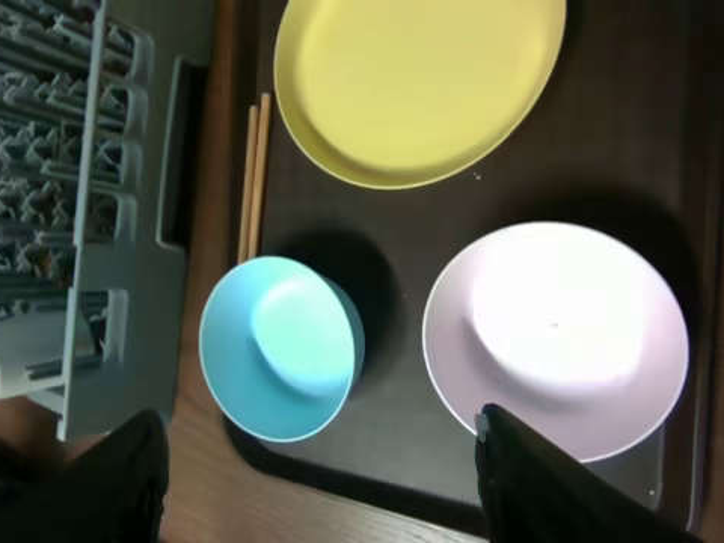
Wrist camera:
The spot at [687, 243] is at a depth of 26.9 cm.
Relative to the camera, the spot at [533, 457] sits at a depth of 7.5 cm.
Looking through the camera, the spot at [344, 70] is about 34.0 cm away.
